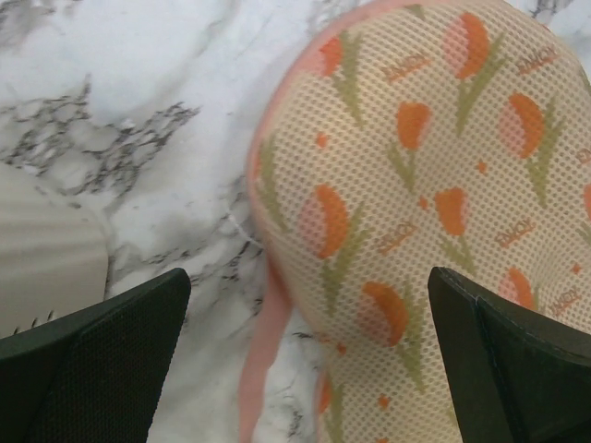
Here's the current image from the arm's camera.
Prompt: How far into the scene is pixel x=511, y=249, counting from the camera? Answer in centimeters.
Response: 18.2 cm from the camera.

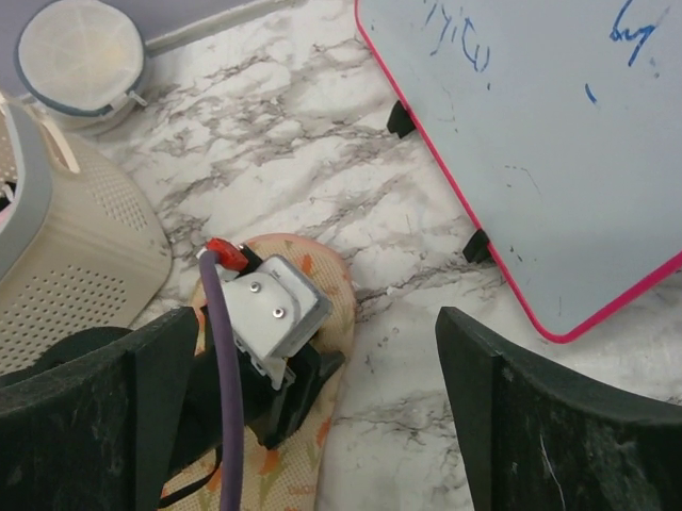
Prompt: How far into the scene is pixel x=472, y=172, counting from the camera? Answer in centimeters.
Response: 37.2 cm from the camera.

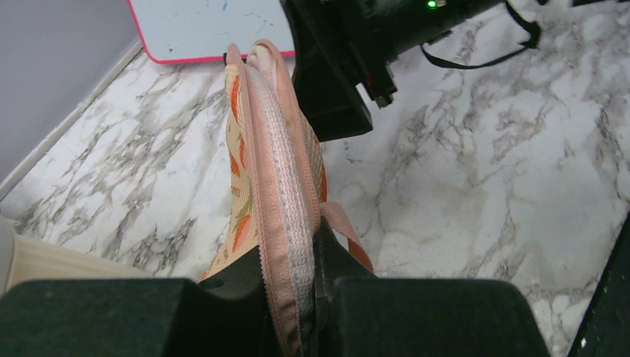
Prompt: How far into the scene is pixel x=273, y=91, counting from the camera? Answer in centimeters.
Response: 12.9 cm from the camera.

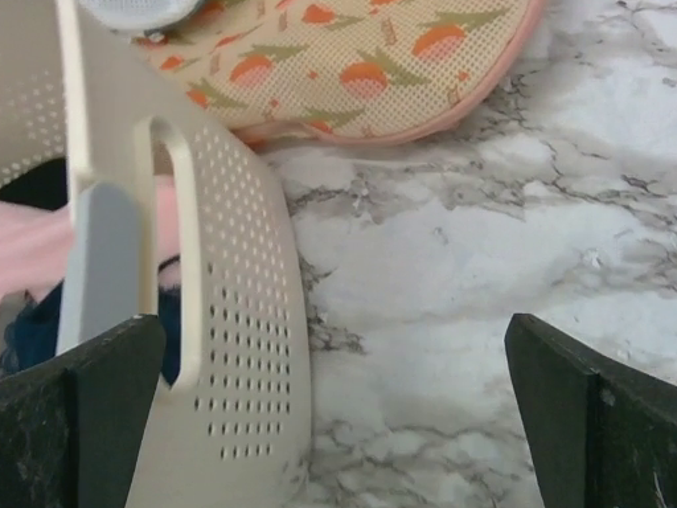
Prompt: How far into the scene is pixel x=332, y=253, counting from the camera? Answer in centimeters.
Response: 37.0 cm from the camera.

